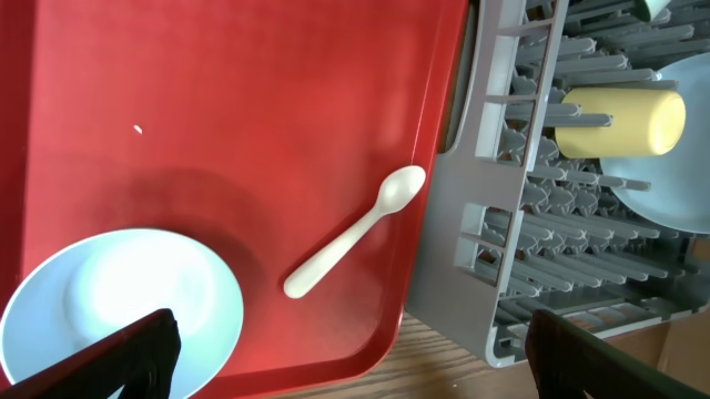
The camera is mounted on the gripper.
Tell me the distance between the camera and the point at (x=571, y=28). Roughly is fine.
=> 15 inches
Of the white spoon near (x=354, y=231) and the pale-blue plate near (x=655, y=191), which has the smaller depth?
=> The white spoon
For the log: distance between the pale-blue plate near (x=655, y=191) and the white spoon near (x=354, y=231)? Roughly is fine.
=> 14 inches
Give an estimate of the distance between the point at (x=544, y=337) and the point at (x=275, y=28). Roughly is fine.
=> 10 inches
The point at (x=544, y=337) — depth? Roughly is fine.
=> 3 inches
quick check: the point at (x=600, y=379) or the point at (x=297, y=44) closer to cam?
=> The point at (x=600, y=379)
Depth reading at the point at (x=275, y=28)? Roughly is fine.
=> 10 inches
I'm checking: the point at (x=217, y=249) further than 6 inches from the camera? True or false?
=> True
